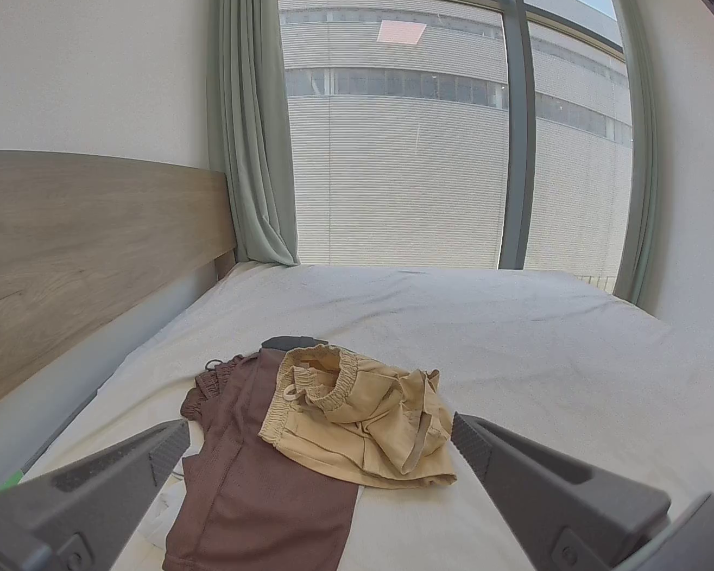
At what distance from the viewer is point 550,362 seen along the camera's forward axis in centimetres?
64.6

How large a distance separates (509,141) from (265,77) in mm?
1409

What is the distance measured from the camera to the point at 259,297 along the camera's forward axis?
0.95 metres

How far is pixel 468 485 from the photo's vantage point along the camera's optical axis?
13.63 inches

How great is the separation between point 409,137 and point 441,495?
62.05 inches

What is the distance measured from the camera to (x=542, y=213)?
154.1cm

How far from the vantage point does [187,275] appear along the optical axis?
96.1 centimetres

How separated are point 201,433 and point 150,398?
0.15m

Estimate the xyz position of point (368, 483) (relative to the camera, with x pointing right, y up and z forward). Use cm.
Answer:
(2.4, -27.2, 34.2)

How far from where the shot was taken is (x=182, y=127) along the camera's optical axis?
0.89 metres

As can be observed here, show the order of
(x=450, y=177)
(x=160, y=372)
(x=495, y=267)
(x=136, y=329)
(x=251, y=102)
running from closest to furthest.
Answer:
(x=160, y=372), (x=136, y=329), (x=251, y=102), (x=450, y=177), (x=495, y=267)

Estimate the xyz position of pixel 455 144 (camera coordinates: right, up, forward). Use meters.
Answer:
(0.577, 0.796, 1.482)

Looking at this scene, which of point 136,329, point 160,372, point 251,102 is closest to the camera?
point 160,372

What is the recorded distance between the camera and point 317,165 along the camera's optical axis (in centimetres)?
142.5

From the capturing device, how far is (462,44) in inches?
51.22

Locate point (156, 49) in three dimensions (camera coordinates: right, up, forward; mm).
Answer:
(-663, 832, 629)

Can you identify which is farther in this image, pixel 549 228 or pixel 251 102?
pixel 549 228

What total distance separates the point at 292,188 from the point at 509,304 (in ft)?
3.58

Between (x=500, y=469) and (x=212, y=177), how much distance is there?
1353mm

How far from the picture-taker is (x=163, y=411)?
0.40 m

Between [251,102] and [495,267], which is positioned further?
[495,267]

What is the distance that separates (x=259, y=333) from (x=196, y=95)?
3.652 ft

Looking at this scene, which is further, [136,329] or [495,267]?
[495,267]
